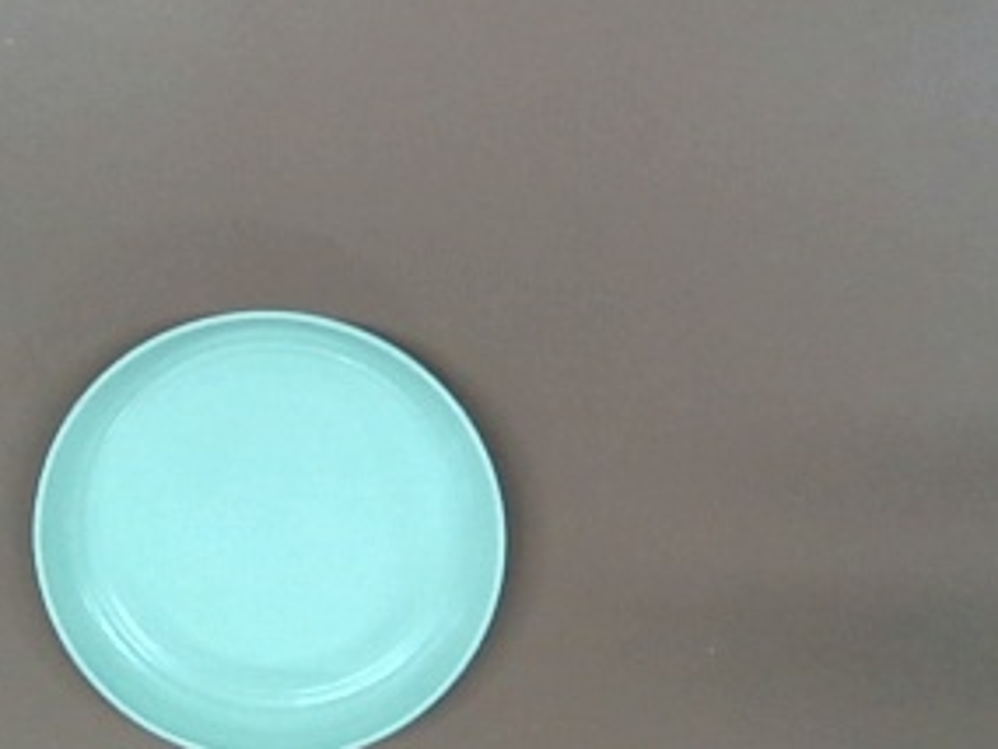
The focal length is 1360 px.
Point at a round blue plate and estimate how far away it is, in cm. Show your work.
Pixel: (271, 533)
Edge pixels: (36, 537), (502, 537)
Size in the image = 502 − 36 = 466 px
Real size ≈ 19.7 cm
Depth = focal length × real size / size in the image = 1360 × 19.7 / 466 = 57.5 cm
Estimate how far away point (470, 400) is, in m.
0.584
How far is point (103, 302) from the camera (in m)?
0.581
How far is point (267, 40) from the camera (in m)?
0.562
